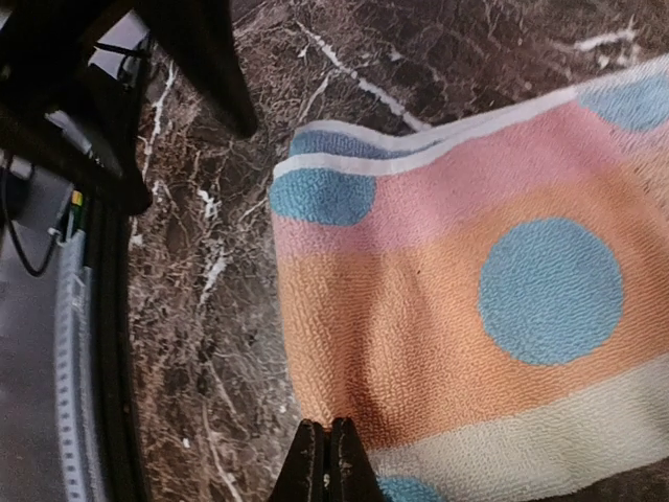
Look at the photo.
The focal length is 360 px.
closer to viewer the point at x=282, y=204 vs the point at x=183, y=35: the point at x=183, y=35
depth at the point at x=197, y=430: 153mm
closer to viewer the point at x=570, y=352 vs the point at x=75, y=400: the point at x=570, y=352
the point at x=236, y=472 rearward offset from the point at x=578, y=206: 42mm
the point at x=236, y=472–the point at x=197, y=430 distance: 31mm
